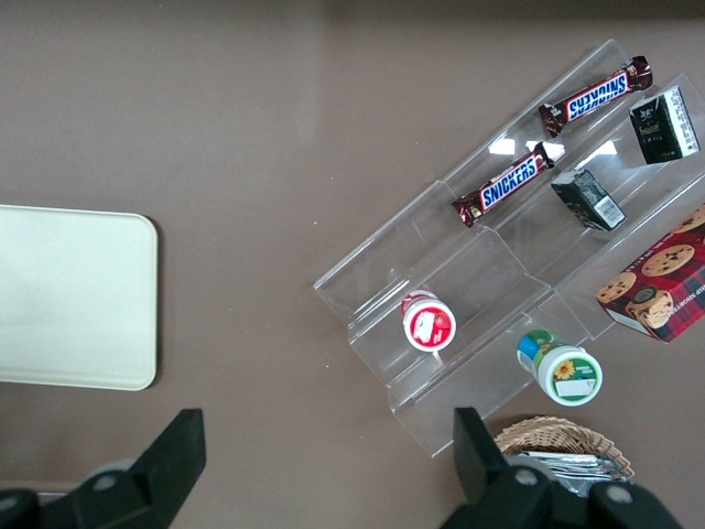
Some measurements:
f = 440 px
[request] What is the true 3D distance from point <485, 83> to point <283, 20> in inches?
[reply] 10.8 inches.
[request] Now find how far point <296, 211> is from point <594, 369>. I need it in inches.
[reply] 15.6 inches.
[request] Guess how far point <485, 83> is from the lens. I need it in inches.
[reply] 22.5 inches.
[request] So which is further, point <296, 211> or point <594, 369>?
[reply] Point <296, 211>.
